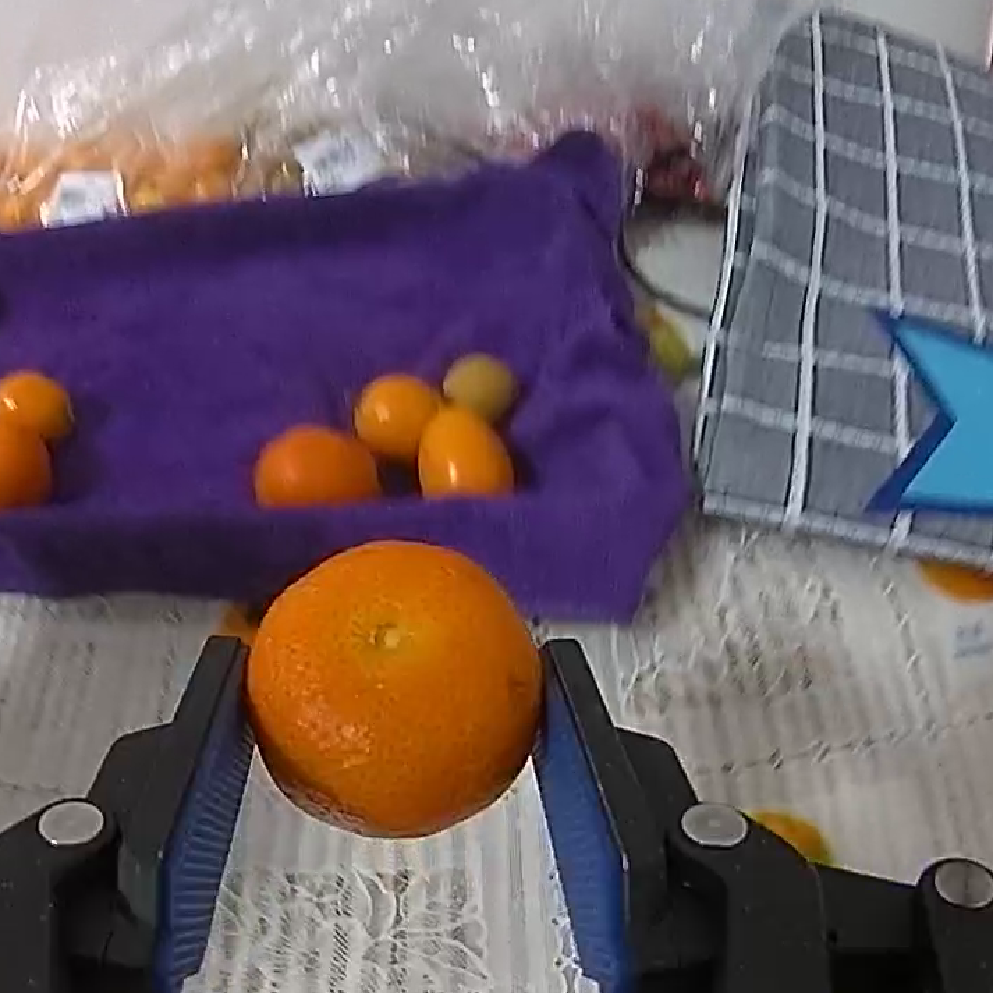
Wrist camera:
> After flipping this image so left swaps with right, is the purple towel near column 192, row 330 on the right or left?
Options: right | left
right
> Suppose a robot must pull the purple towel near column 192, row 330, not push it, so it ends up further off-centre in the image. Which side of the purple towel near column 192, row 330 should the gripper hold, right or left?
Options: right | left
left
